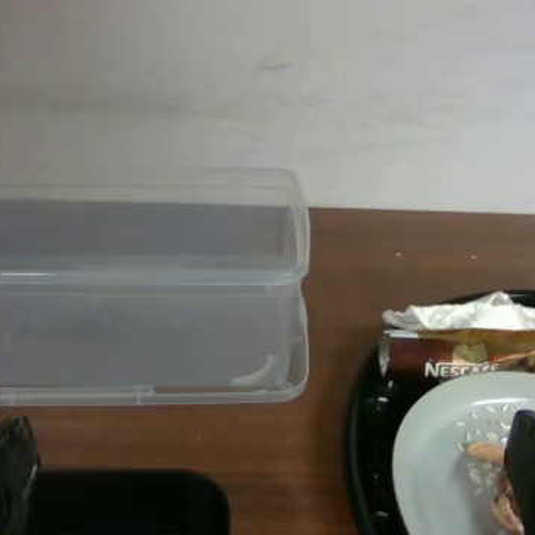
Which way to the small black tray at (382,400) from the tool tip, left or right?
Right for the small black tray at (382,400).
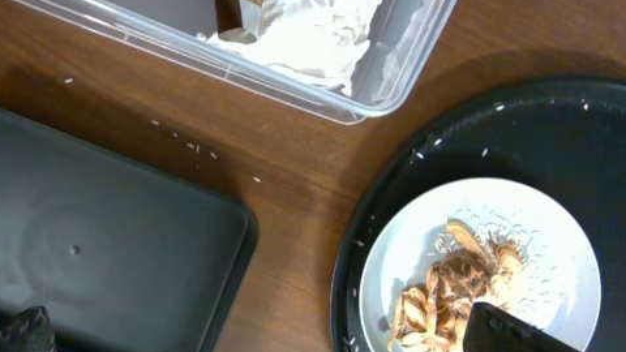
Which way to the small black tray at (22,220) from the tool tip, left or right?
Left for the small black tray at (22,220).
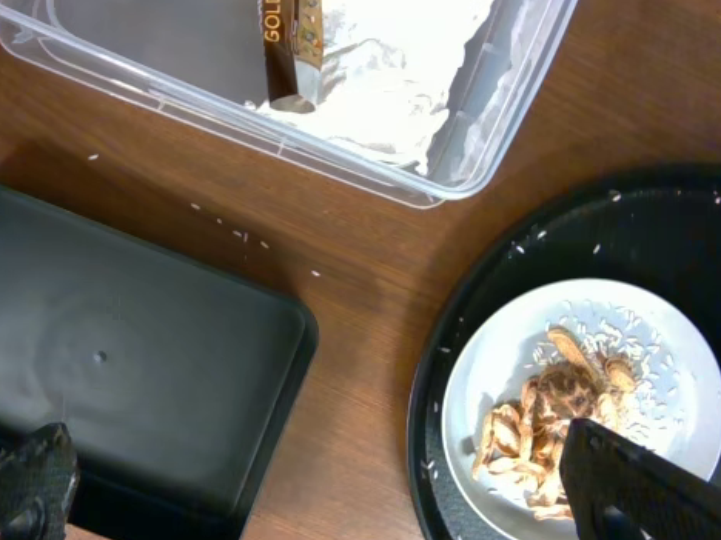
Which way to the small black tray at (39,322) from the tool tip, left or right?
Left for the small black tray at (39,322).
